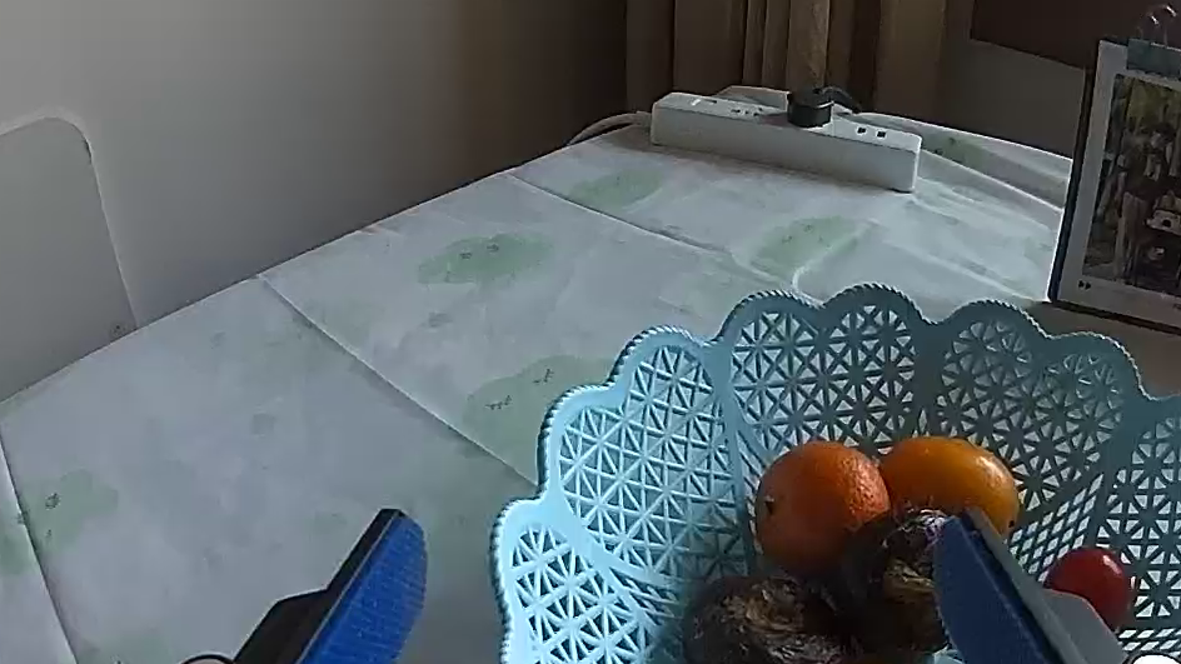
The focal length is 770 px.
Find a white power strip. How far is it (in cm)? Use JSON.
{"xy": [852, 150], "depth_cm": 48.8}
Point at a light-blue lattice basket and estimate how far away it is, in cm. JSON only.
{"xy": [651, 460], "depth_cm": 21.2}
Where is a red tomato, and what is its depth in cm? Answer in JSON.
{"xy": [1095, 573], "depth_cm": 18.2}
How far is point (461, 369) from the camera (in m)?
0.30
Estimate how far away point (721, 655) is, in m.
0.17
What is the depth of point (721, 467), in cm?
22.6
